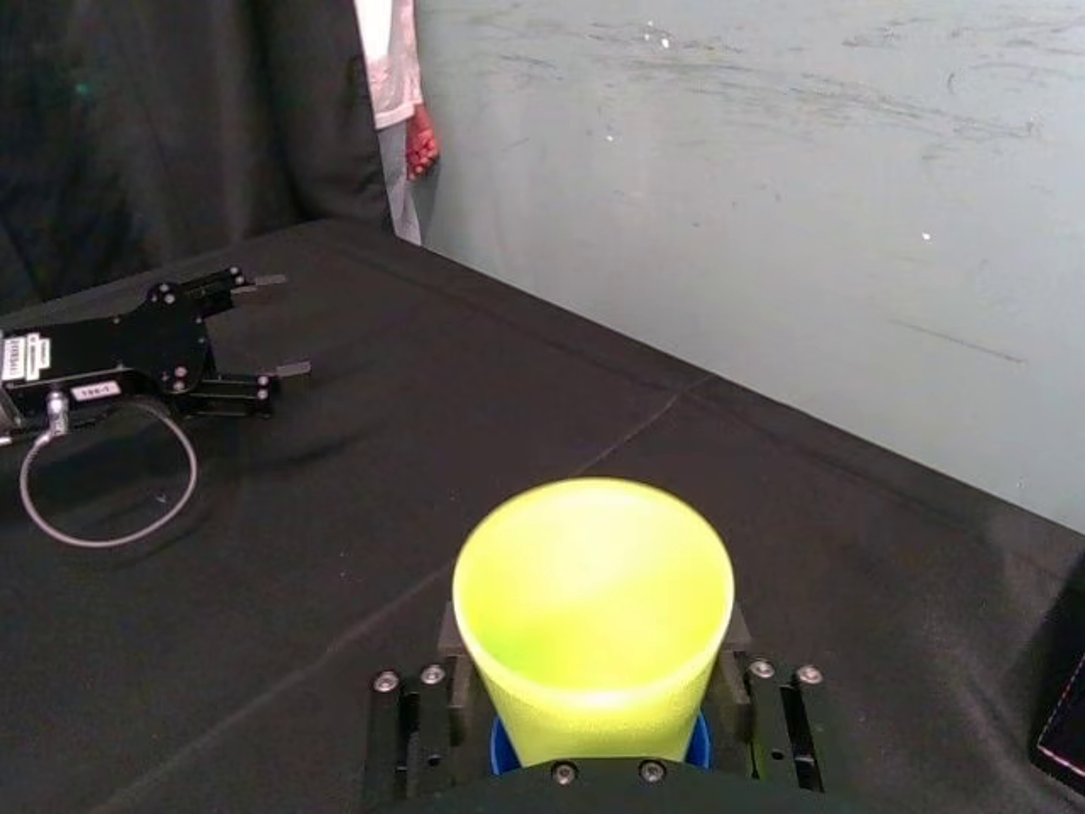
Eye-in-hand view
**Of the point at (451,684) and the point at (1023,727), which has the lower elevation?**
The point at (1023,727)

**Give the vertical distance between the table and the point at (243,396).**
Approximately 3.4 inches

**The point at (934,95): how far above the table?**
Approximately 6.2 inches

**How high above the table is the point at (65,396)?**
Approximately 4.0 inches

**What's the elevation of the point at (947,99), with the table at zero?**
Approximately 6.1 inches

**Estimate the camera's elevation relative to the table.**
Approximately 11.2 inches

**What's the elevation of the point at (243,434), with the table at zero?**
Approximately 0.0 inches

